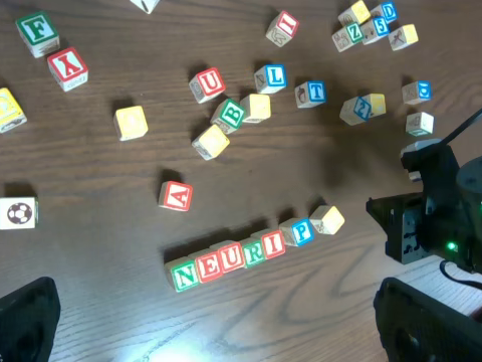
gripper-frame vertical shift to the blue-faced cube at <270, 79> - 2 millimetres up
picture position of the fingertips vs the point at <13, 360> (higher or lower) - Higher
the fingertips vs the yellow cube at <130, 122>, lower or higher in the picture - Lower
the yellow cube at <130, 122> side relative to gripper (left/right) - Left
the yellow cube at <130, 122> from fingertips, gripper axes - 94 millimetres left, 29 millimetres down, 285 millimetres forward
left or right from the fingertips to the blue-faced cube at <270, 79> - Right
